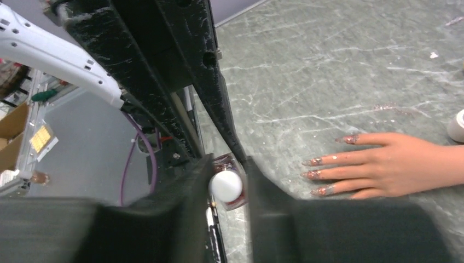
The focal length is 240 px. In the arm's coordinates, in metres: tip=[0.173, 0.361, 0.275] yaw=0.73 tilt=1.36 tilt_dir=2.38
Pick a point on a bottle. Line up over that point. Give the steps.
Bottle: pixel (227, 186)
Where the gripper would land: (227, 160)
Error right in the image ≈ 0.009 m
Error up in the image ≈ -0.023 m
Image right, in the arm's axes = (cos(yaw), sin(yaw)) = (cos(0.73), sin(0.73)) = (0.745, 0.667)
Image up, in the arm's axes = (-sin(yaw), cos(yaw)) = (-0.667, 0.745)
Move = error right × image right + error up × image up = 0.009 × (0.745, 0.667) + (-0.023) × (-0.667, 0.745) = (0.022, -0.011) m
Goal = tip + move = (0.173, 0.361) + (0.022, -0.011) = (0.195, 0.350) m
Distance to move = √(0.022² + (-0.011)²) = 0.025 m
Already lined up (within 0.02 m)? 0.025 ≥ 0.02, so no
